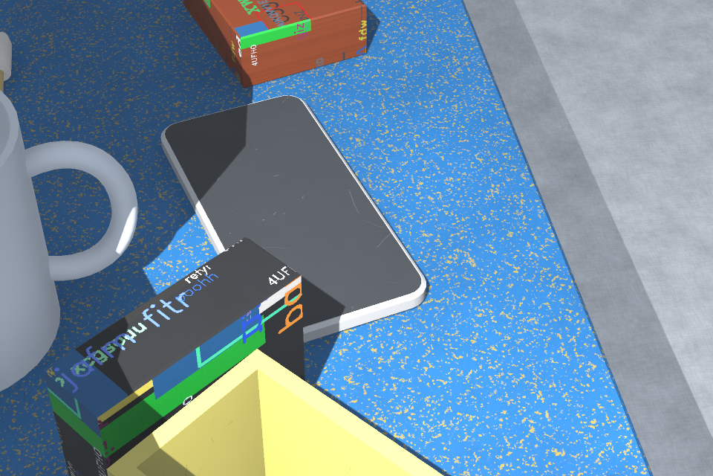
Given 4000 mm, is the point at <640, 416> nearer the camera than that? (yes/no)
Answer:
yes
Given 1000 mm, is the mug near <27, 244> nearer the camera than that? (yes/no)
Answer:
yes
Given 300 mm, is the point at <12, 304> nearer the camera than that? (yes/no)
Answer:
no
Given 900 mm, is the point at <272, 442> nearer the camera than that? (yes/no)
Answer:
yes
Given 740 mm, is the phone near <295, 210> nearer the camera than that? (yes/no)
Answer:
yes
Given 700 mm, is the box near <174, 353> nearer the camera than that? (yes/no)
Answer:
yes
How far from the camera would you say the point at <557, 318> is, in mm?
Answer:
Roughly 511 mm from the viewpoint.
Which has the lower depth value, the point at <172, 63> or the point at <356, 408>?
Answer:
The point at <356, 408>, by the look of it.
